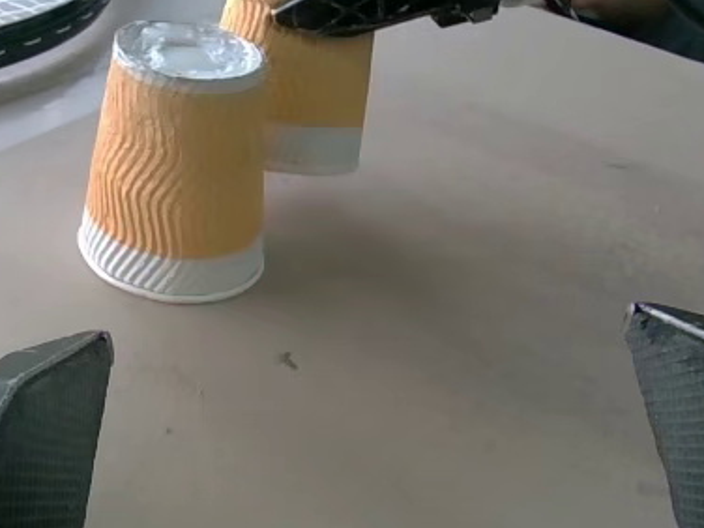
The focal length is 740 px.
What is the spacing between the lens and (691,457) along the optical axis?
8.2 centimetres

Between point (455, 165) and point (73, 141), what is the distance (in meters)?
0.20

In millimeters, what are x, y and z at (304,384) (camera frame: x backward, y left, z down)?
(-245, 16, 40)

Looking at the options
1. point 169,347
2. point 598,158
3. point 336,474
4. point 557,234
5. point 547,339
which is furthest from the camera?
point 598,158

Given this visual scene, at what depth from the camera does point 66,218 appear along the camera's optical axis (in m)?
0.29

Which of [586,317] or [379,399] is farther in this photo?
[586,317]

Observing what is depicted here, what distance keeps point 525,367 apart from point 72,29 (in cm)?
32.8

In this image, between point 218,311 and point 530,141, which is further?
point 530,141

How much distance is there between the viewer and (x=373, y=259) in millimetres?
316

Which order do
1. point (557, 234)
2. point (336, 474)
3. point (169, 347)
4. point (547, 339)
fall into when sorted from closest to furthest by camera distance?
point (336, 474), point (169, 347), point (547, 339), point (557, 234)

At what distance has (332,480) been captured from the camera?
0.703 feet

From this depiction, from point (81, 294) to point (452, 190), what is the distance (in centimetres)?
20.1

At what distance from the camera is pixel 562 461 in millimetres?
242

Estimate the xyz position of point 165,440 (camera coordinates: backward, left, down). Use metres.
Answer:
(-0.212, 0.055, 0.052)

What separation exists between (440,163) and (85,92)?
192mm

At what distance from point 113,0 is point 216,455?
39.7 centimetres

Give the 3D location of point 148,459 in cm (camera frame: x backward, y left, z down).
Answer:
(-20.5, 5.8, 5.6)

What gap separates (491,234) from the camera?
1.166ft

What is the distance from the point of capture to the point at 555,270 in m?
0.34

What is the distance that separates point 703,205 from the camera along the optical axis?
43.4cm

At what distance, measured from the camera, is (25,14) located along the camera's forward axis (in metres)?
0.43

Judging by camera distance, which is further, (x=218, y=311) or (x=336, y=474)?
(x=218, y=311)

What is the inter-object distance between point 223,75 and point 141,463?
0.12 m
